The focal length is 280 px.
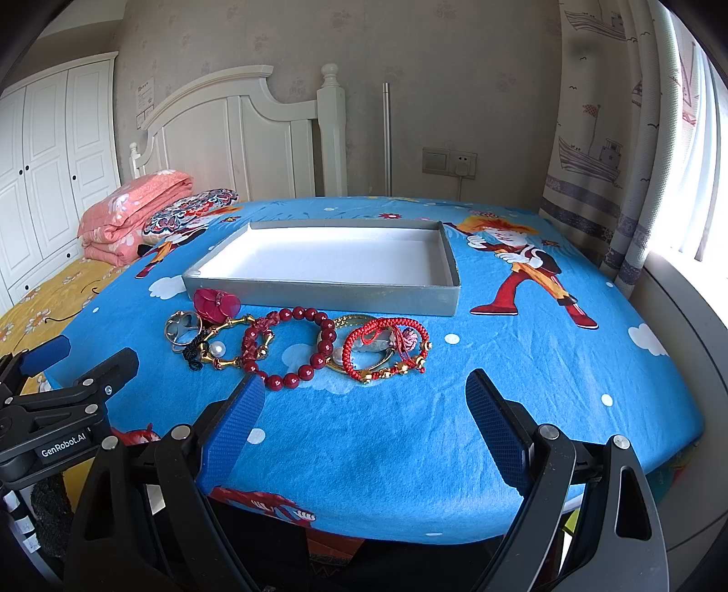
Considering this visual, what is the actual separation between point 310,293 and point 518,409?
0.21 m

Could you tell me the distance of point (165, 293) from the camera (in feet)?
0.99

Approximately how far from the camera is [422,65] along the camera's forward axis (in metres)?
0.64

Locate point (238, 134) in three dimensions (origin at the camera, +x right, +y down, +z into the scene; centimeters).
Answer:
(-52.3, -68.1, 91.4)

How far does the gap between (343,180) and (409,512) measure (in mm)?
961

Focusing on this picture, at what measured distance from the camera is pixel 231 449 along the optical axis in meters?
0.08

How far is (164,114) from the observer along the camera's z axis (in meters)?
0.94

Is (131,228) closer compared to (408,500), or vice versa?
(408,500)

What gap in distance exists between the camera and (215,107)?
0.86m

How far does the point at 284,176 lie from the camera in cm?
96.3

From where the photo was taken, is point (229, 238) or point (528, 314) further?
point (229, 238)

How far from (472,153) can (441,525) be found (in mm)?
916

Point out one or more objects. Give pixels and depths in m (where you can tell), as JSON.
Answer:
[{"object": "dark red bead bracelet", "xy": [291, 345]}, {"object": "shallow grey cardboard tray", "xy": [318, 298], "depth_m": 0.254}, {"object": "red cord bracelet", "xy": [387, 348]}]

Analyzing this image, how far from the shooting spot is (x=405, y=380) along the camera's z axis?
192 millimetres

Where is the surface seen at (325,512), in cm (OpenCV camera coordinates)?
(-2.2, 11.4, 11.9)

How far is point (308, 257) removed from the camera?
13.78 inches

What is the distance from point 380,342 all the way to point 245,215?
471mm

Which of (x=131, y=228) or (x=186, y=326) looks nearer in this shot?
(x=186, y=326)
